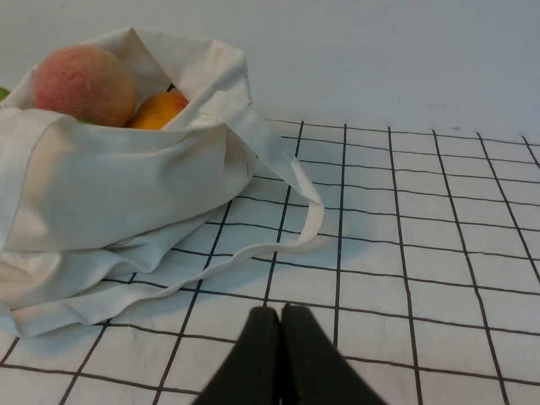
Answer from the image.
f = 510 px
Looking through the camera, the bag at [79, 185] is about 31 cm away.
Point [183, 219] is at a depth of 37 cm.
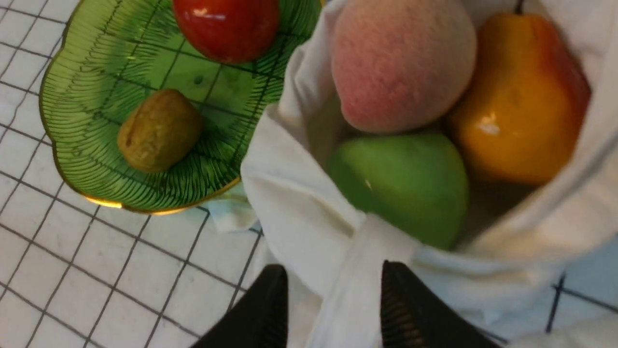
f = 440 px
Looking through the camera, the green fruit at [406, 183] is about 22 cm away.
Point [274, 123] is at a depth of 24 cm.
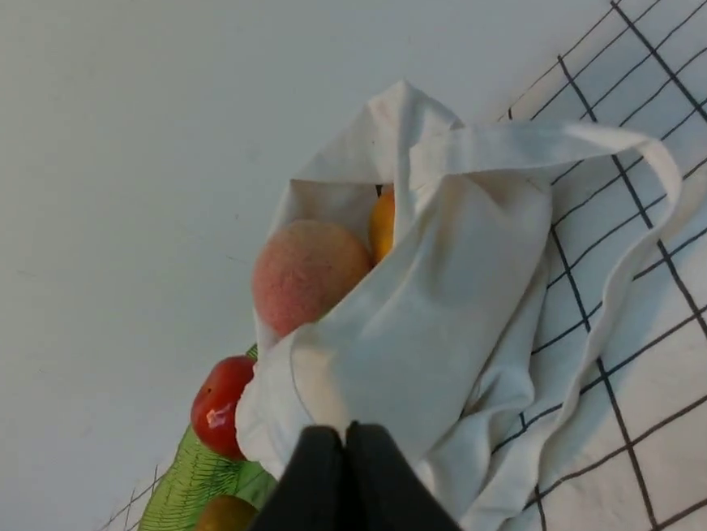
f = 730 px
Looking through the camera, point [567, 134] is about 35 cm away.
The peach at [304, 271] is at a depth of 42 cm.
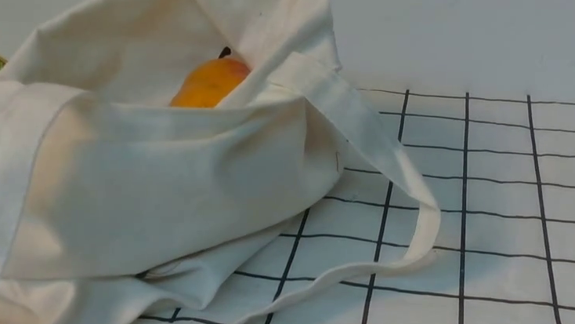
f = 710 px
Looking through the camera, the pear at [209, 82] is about 42 cm away.
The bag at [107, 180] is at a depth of 32 cm.
